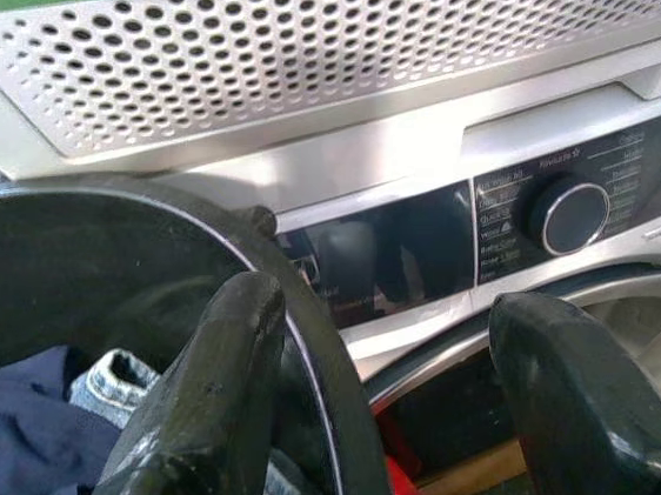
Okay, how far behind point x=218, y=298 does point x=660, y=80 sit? 18.0 centimeters
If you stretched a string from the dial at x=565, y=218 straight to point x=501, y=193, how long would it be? 4.8 centimeters
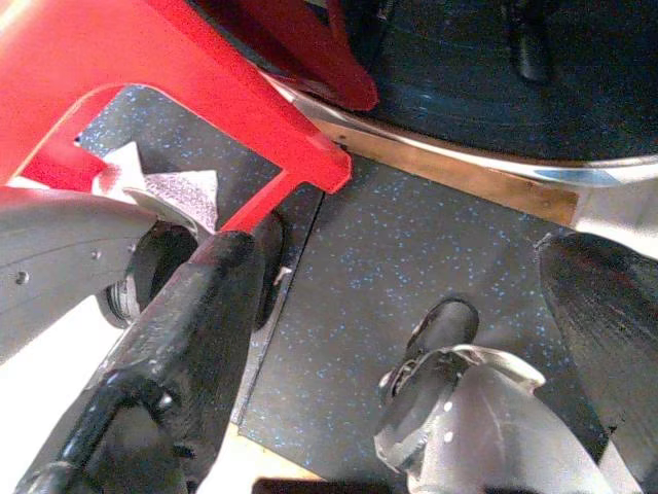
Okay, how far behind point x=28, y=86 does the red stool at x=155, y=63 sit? 3.8 centimeters
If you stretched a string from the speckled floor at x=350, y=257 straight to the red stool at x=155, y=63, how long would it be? 41.0 centimeters
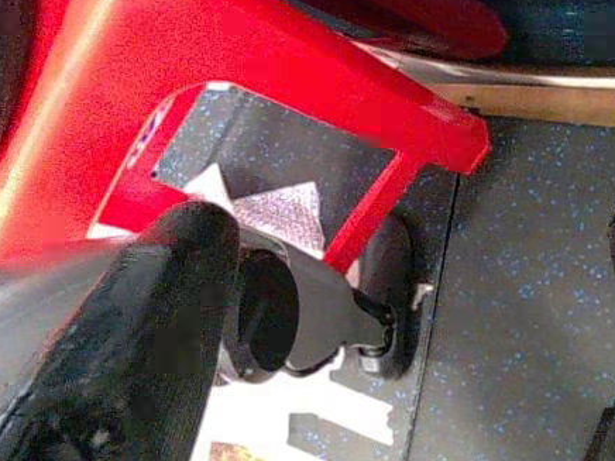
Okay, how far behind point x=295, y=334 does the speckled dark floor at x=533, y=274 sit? 21.6 centimeters
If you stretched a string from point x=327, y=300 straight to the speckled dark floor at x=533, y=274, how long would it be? 25.3 centimeters
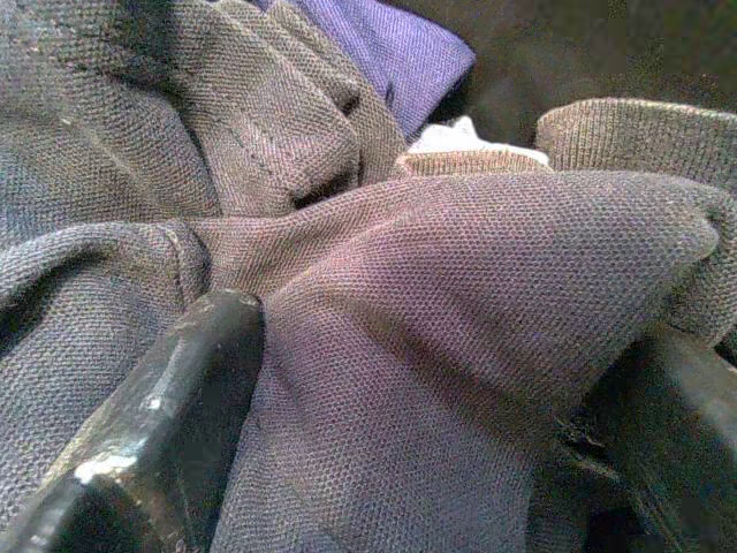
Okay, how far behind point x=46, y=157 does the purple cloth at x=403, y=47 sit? 3.0 centimeters
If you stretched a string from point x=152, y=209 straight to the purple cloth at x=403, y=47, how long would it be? 7.7 centimeters
